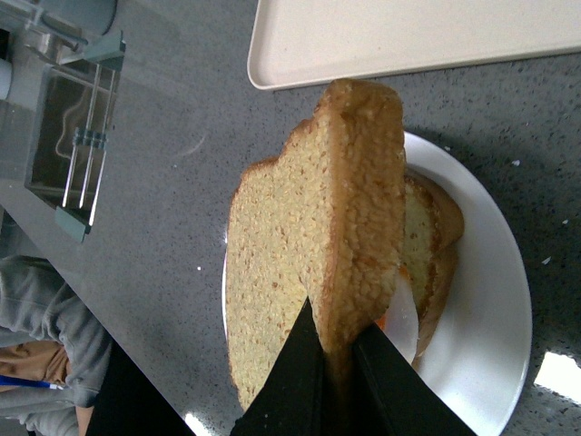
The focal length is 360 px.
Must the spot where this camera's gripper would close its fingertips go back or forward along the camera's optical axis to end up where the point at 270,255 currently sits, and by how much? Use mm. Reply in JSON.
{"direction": "forward", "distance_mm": 32}

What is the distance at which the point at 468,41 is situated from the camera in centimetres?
21.3

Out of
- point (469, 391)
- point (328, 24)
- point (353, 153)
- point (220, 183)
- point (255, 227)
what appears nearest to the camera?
point (353, 153)

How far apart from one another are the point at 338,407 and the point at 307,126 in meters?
0.07

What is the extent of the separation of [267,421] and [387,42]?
262mm

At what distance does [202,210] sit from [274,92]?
5.66 inches

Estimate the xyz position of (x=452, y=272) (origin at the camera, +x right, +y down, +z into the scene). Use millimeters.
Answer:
(85, 27, 190)

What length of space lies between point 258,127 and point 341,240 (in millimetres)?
282

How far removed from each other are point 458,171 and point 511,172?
39 millimetres

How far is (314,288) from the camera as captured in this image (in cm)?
8.2

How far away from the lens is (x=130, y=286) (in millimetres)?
490

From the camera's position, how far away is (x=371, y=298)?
3.04 inches

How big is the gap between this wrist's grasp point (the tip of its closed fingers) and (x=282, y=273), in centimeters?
2.2

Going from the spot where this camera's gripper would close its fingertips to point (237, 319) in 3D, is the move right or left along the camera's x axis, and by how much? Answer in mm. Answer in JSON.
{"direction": "left", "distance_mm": 34}

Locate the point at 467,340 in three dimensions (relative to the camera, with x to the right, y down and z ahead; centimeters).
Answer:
(9.1, 6.1, 18.6)

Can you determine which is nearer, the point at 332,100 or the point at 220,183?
the point at 332,100

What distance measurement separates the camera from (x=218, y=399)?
34.1cm

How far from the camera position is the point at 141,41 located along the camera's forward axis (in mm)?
576

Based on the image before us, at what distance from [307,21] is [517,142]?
8.14 inches

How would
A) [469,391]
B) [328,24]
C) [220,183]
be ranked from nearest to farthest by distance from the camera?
[469,391] < [328,24] < [220,183]

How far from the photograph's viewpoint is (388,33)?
0.830 ft

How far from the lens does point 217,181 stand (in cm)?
37.6

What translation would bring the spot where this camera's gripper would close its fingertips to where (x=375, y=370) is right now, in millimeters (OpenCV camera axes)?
(9, 6, -30)

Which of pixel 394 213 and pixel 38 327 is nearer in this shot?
pixel 394 213

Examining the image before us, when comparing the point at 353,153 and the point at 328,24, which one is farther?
the point at 328,24

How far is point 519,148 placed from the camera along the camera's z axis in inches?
7.59

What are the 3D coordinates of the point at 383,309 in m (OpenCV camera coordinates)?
(0.020, 0.019, 0.078)
